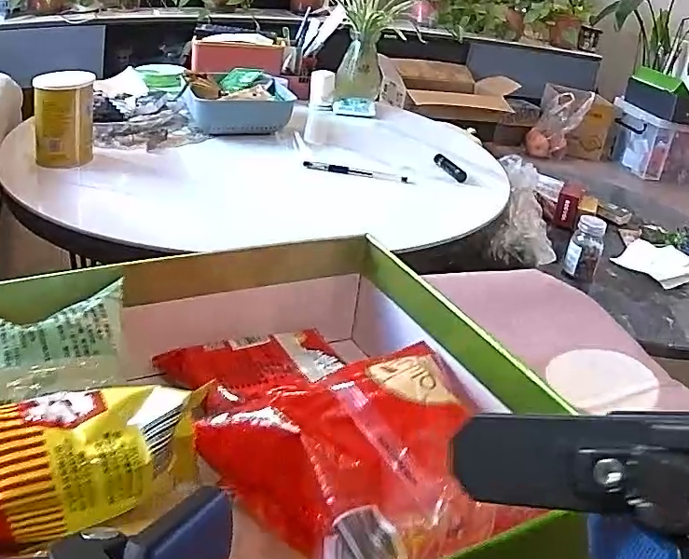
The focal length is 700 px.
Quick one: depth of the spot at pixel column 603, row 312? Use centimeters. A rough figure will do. around 46 cm
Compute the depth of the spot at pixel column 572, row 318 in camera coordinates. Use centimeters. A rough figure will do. around 45 cm
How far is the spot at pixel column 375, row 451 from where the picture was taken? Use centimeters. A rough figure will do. around 24 cm
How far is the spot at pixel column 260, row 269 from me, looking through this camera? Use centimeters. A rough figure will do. around 36 cm
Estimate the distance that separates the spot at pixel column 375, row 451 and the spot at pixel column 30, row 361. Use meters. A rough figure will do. around 0.14 m
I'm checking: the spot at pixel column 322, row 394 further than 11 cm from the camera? yes
